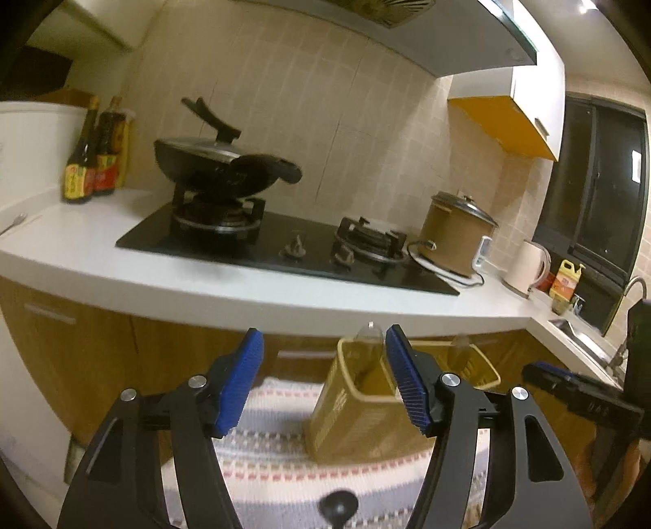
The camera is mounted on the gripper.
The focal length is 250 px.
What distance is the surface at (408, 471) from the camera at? 22.7 cm
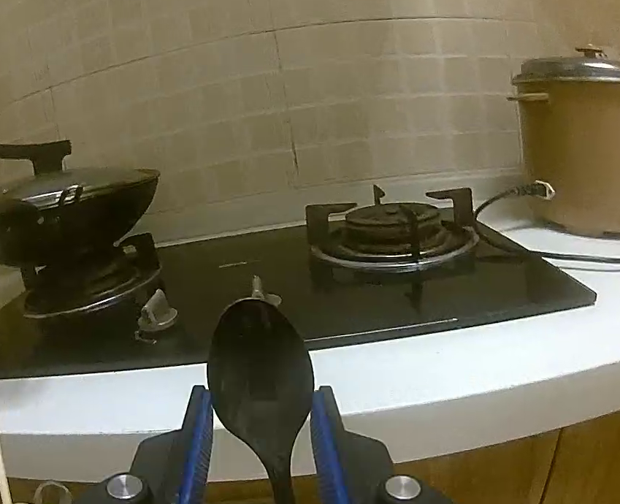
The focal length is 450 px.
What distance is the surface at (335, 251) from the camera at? 54.3 cm
